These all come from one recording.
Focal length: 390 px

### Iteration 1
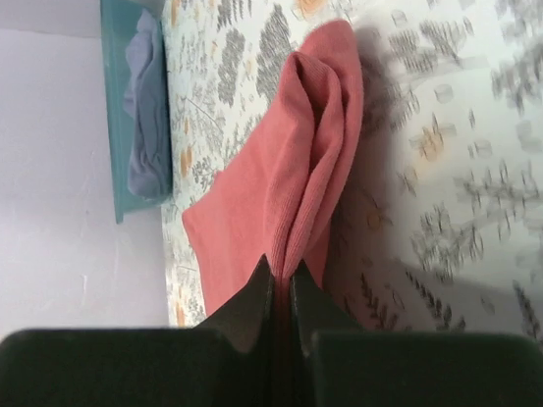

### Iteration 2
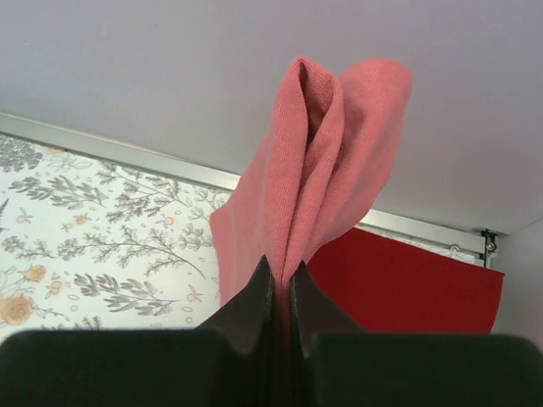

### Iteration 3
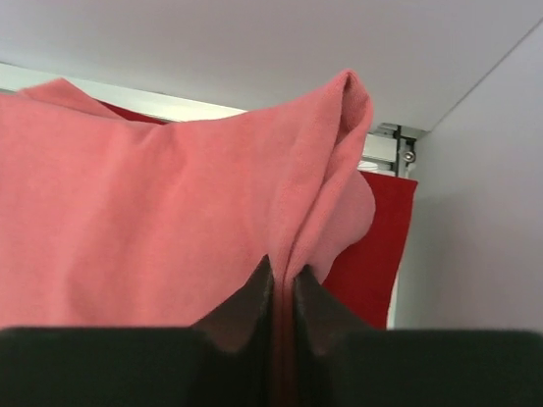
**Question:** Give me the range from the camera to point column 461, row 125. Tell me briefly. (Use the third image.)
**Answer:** It's 257mm away.

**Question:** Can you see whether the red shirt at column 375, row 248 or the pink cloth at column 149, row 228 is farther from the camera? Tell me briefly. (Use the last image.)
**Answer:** Looks like the red shirt.

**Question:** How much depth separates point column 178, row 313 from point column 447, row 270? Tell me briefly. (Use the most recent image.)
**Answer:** About 65mm.

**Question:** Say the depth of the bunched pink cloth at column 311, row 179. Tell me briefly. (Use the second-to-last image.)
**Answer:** Somewhere near 128mm.

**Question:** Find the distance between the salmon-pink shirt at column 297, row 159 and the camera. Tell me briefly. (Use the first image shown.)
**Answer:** The depth is 130mm.

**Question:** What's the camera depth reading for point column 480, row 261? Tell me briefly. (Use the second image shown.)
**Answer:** I'd estimate 443mm.

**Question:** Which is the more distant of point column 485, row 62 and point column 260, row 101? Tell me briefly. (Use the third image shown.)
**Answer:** point column 260, row 101

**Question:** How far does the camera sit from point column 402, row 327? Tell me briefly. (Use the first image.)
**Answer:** Looks like 146mm.

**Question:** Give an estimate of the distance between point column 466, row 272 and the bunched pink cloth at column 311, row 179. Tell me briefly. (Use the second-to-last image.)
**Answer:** It comes to 342mm.

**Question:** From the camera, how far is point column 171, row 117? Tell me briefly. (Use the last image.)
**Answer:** I'd say 300mm.

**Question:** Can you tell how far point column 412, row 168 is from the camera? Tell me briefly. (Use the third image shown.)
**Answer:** Its depth is about 318mm.

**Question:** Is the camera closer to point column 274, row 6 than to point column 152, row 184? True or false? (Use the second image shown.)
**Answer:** true

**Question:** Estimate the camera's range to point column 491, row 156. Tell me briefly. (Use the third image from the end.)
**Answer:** Approximately 108mm.

